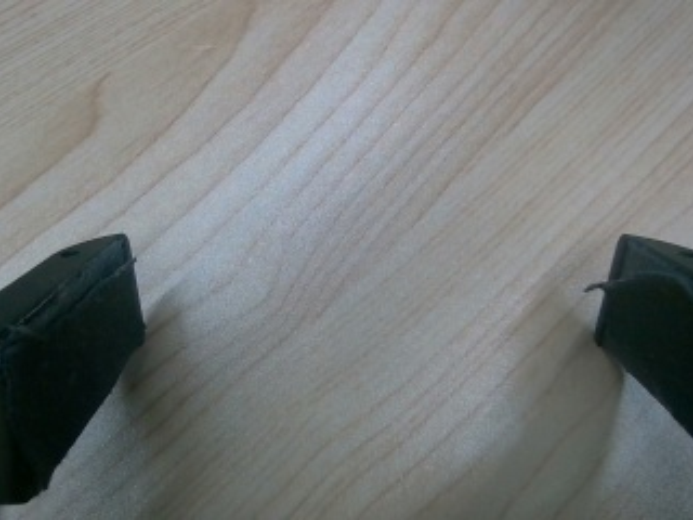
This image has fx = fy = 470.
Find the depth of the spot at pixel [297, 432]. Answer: About 8.9 cm
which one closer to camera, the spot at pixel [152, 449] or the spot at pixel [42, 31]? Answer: The spot at pixel [152, 449]
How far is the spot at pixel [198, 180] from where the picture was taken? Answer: About 11.0 cm
